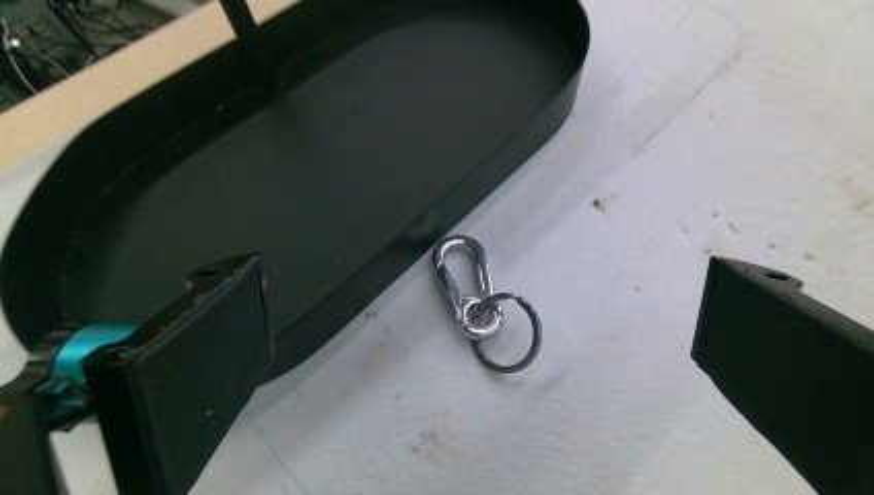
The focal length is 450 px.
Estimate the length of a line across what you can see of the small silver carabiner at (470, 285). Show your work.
True size ≈ 2.1 cm
Opposite edges: (446, 293), (491, 280)
Size in pixels = √((491 - 446)² + (293 - 280)²) = 47 px
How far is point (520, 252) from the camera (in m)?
0.198
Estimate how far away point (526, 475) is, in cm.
15.5
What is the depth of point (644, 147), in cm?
22.3
